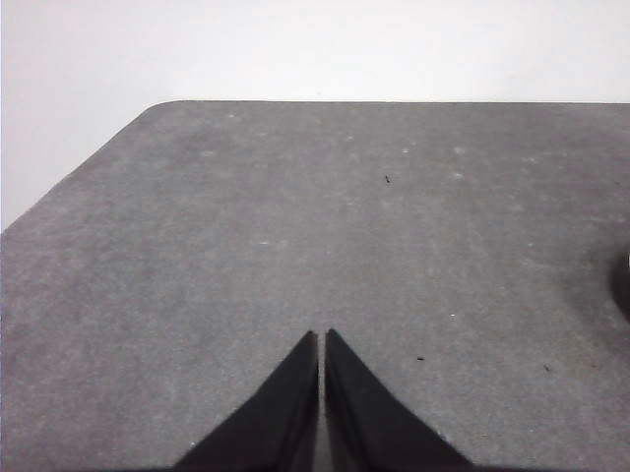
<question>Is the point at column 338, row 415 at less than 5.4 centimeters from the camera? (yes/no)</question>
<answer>no</answer>
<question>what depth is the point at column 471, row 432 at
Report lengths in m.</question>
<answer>0.228 meters</answer>
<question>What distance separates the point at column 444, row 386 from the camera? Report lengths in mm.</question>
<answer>250 millimeters</answer>
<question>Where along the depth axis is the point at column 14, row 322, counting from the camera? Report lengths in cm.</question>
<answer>29.4 centimeters</answer>
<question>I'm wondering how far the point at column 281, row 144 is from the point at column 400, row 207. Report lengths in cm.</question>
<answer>20.4 centimeters</answer>
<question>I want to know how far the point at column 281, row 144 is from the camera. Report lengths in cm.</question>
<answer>55.5 centimeters</answer>
